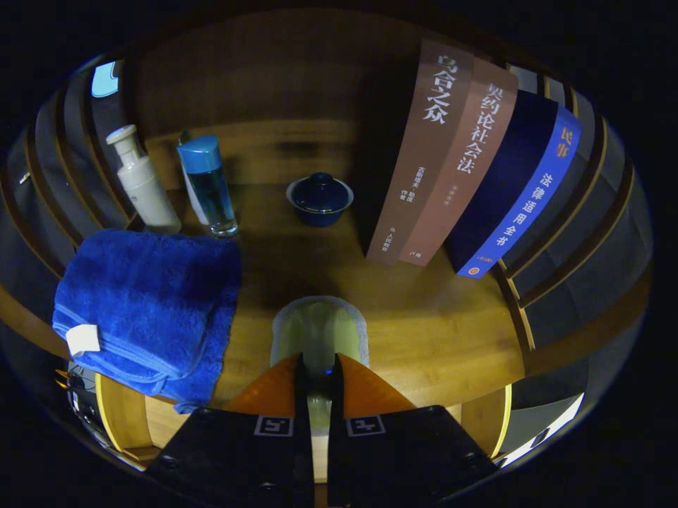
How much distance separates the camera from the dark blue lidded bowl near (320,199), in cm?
Depth: 24.2 centimeters.
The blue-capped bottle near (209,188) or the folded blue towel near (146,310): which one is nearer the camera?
The folded blue towel, I think.
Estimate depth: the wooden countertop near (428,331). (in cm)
Close to 20.6 centimeters.
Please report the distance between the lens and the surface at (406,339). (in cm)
That's 20.0 centimeters.
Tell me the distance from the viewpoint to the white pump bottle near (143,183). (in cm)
It's 16.9 centimeters away.
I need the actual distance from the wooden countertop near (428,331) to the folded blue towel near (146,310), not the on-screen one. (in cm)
About 24.9 centimeters apart.
